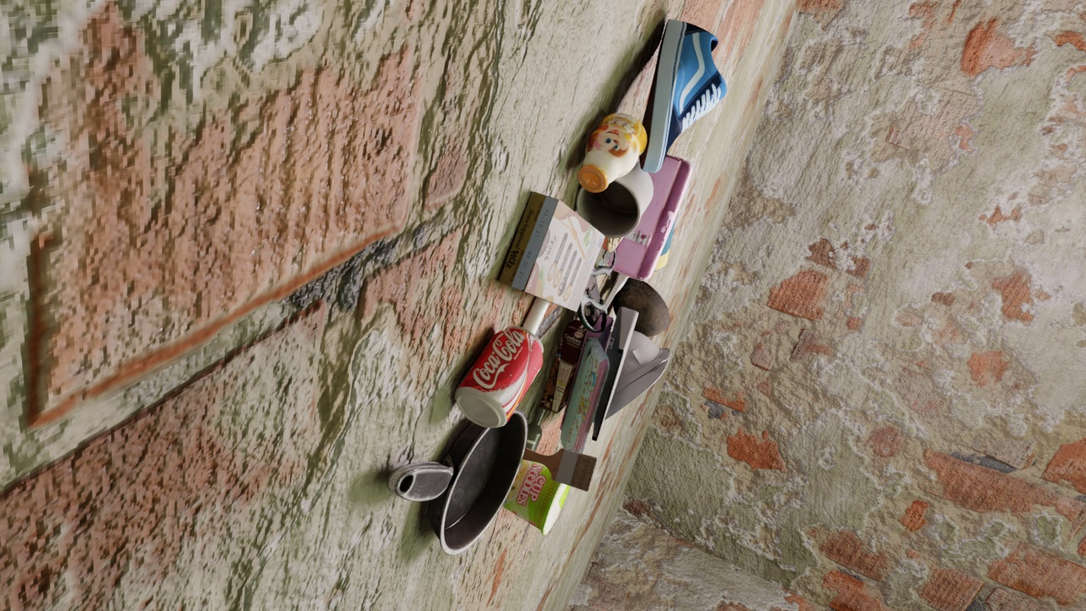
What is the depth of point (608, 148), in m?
0.882
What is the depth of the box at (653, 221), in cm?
120.0
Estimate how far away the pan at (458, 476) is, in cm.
85.4
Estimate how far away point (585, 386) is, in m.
1.197
